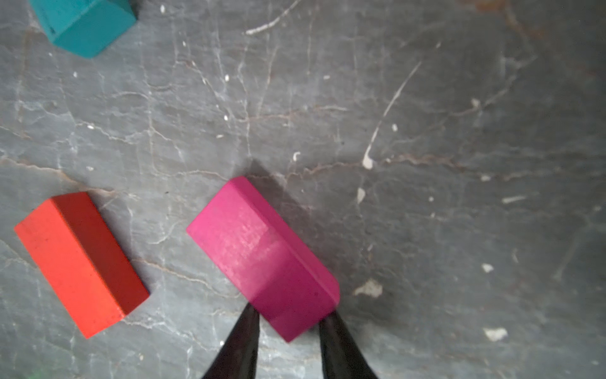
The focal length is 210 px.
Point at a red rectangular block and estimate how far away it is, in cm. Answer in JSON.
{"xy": [79, 259], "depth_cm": 9.6}
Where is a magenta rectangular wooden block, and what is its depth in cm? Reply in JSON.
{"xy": [262, 253], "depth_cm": 8.1}
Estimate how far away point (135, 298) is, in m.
0.104
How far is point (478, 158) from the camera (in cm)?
7.8
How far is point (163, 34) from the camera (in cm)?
8.8
